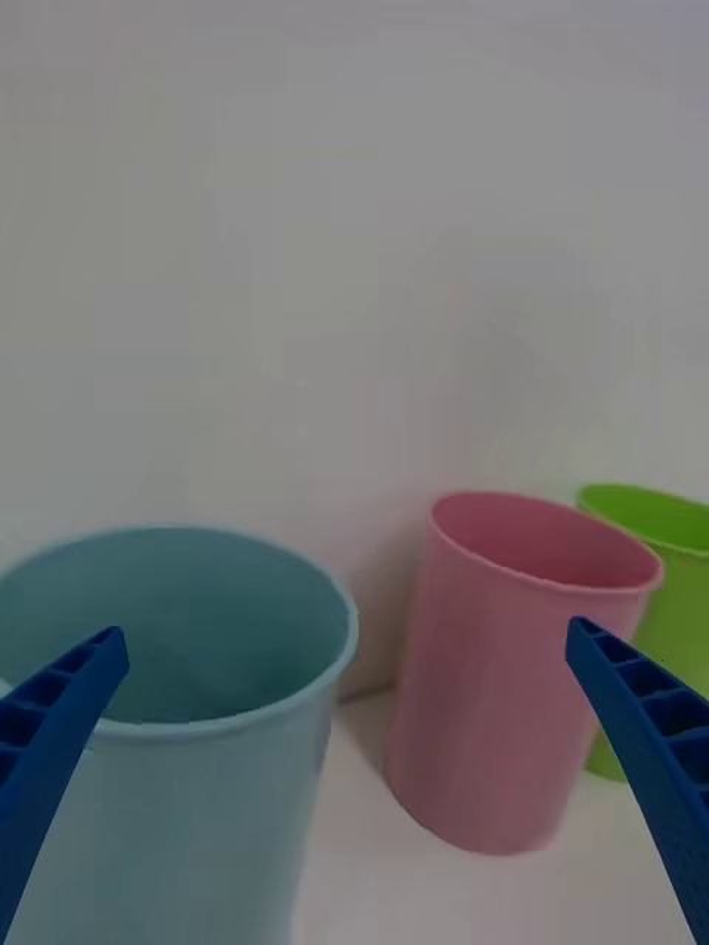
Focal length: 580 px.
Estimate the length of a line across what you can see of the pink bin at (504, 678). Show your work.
Real size: about 26.9 cm
Edges: (428, 829), (563, 505)
Size in pixels = sqrt((563 - 428)^2 + (829 - 505)^2) = 351 px
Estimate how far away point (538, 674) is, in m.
0.36
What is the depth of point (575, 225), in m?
0.47
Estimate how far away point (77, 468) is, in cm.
35.8
